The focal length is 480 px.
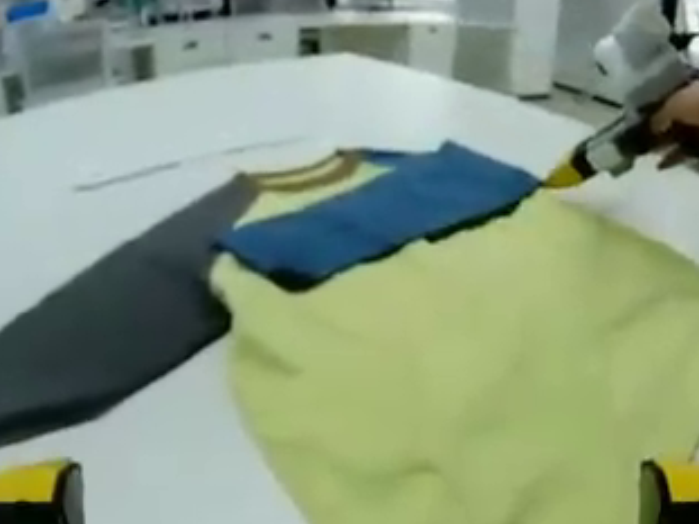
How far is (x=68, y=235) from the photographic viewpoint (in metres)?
0.376

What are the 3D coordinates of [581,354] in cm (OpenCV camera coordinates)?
(13.8, 5.5, 25.9)

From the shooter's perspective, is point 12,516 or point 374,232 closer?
point 12,516

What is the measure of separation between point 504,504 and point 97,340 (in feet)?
0.796

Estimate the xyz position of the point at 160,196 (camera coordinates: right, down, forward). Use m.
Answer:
(-0.185, -0.064, 0.440)

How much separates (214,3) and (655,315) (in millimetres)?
5789

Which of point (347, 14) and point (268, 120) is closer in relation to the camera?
point (268, 120)

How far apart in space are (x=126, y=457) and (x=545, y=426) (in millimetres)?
206

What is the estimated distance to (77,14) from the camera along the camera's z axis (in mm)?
4524

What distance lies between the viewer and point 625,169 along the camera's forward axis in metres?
0.374

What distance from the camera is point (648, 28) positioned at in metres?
0.297

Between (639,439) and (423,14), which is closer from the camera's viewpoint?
(639,439)

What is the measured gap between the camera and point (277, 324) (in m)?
0.268

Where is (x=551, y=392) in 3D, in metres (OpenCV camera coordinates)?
(0.109, 0.070, 0.235)

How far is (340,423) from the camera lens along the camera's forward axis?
219 millimetres

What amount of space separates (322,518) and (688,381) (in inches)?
9.09

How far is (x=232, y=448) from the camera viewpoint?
20.9 centimetres

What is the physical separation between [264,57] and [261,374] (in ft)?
8.194

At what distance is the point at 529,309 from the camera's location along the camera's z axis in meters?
0.294

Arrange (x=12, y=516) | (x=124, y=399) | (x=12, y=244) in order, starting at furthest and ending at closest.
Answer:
(x=12, y=244)
(x=124, y=399)
(x=12, y=516)

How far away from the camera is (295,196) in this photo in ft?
1.402

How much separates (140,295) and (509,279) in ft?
0.833

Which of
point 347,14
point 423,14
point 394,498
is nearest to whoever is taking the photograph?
point 394,498
